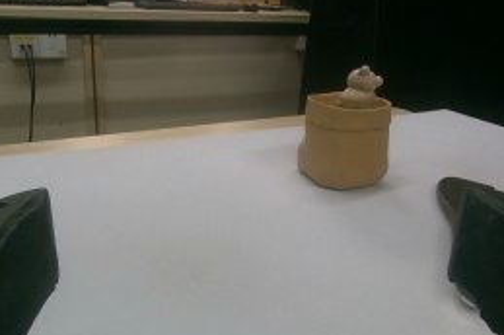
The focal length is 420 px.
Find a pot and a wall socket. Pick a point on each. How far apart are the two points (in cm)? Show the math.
Pot: pixel (347, 139), depth ≈ 36.7 cm
Wall socket: pixel (36, 43), depth ≈ 133.2 cm
Difference across the image ≈ 77.8 cm
Depth difference = 133.2 − 36.7 = 96.5 cm
Straight-line distance = √(difference across the image² + depth difference²) = √(77.8² + 96.5²) = 124.0 cm
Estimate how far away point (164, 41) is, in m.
1.529
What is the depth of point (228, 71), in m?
1.672
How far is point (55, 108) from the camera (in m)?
1.449
